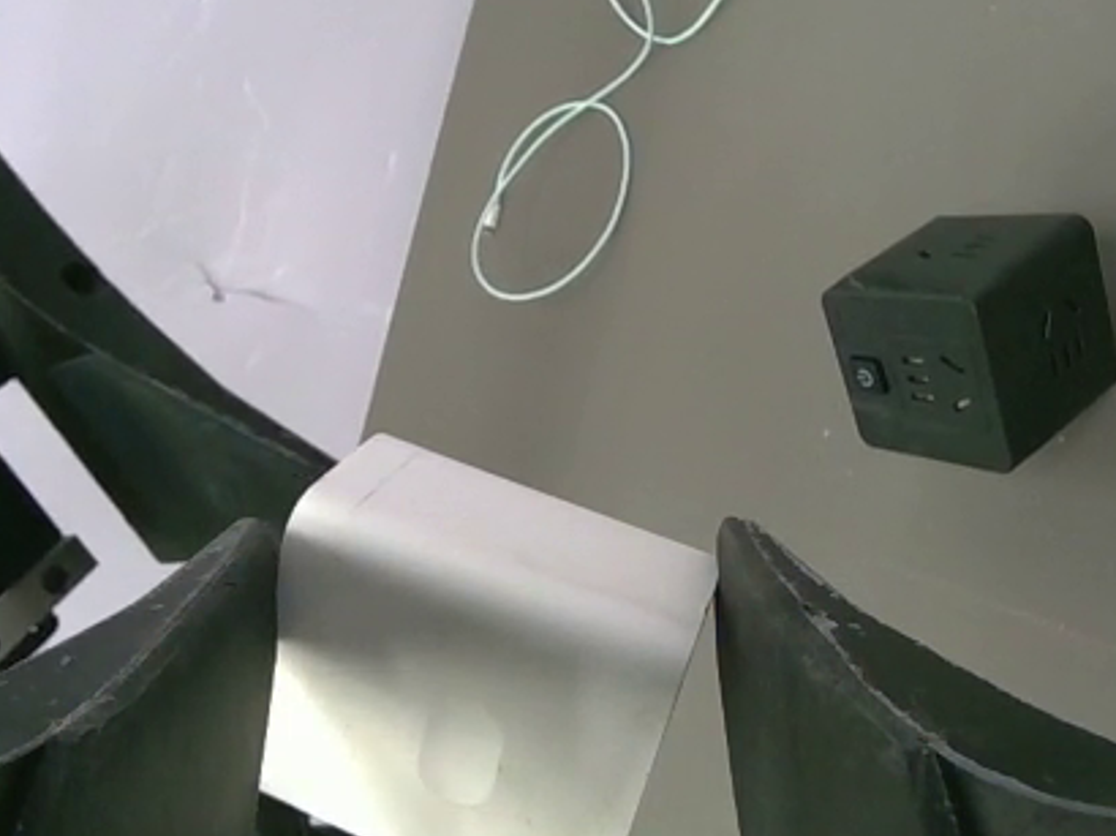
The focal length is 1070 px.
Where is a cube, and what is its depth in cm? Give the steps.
Pixel: (975, 344)
Opposite edges: (842, 370), (1109, 316)
Span in the image = sqrt((1109 - 842)^2 + (370 - 316)^2) = 272 px
Real span: about 8.1 cm
Depth = focal length * real span / span in the image = 1070 * 8.1 / 272 = 31.9 cm
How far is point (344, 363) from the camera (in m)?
0.880
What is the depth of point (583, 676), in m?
0.132
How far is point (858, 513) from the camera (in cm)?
41.1
